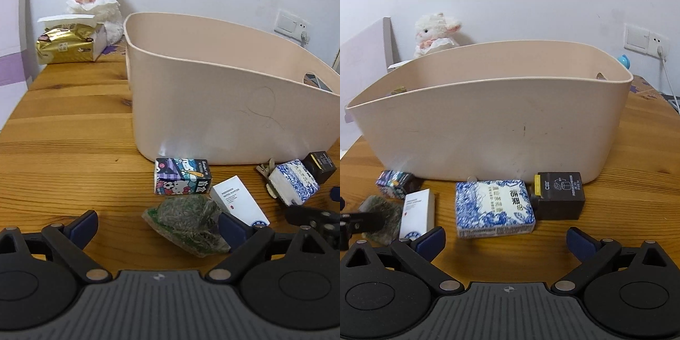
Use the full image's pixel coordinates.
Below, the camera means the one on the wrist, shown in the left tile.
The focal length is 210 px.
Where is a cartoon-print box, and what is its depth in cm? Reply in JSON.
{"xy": [183, 176], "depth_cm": 17.9}
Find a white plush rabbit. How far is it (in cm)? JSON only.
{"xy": [97, 5], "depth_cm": 34.9}
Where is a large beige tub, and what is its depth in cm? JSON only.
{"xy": [229, 98], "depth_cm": 13.8}
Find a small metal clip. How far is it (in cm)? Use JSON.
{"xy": [267, 173], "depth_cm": 20.6}
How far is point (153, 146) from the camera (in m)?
0.186
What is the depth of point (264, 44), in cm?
28.5
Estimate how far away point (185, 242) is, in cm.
14.0
